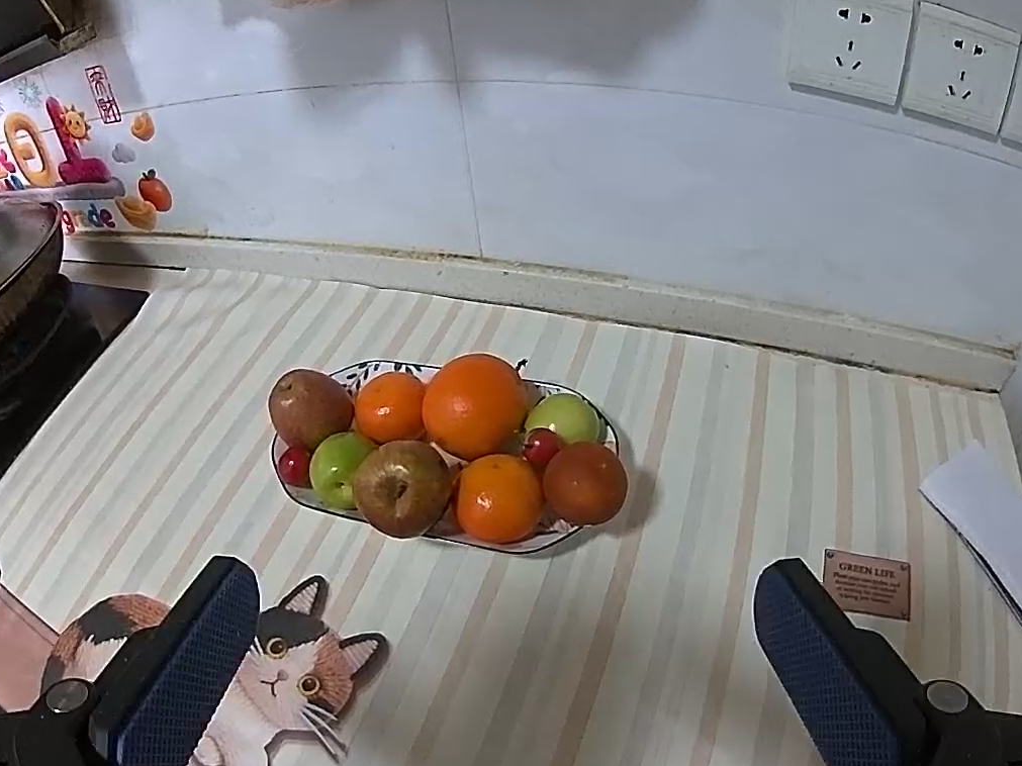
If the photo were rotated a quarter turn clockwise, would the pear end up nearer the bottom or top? top
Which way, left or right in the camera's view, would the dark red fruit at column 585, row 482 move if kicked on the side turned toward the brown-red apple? right
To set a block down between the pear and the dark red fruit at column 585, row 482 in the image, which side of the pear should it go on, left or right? right
